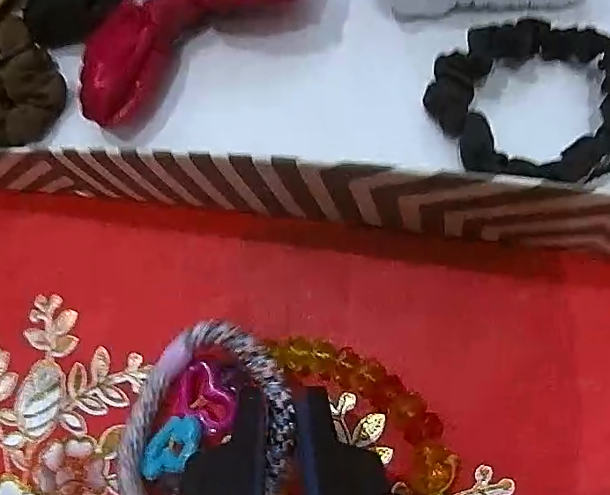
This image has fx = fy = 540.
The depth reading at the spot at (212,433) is 137 millimetres.
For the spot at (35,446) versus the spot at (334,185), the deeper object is the spot at (35,446).
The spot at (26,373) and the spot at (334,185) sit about 122 millimetres from each other.
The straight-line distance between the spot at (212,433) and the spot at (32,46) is 186 millimetres.
